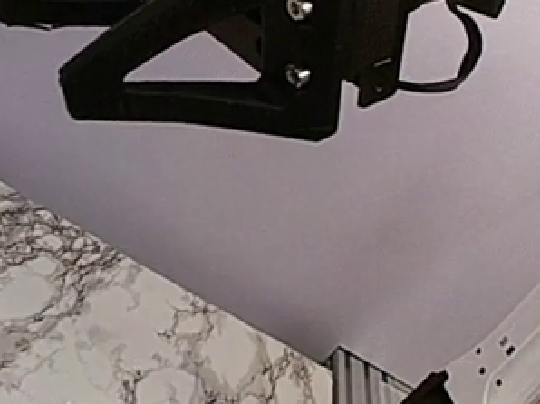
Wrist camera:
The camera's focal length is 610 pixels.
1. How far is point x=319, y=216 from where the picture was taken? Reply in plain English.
Relative to the camera, point x=319, y=216 sits at a depth of 66.8 cm.
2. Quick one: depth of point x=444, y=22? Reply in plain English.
The distance between the lens and point x=444, y=22 is 58.1 cm.
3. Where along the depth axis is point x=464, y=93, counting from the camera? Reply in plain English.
The camera sees point x=464, y=93 at a depth of 60.6 cm.
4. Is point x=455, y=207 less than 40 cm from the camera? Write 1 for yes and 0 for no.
0
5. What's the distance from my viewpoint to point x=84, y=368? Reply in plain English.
Looking through the camera, point x=84, y=368 is about 48.5 cm away.
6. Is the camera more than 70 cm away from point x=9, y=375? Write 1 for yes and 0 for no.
0
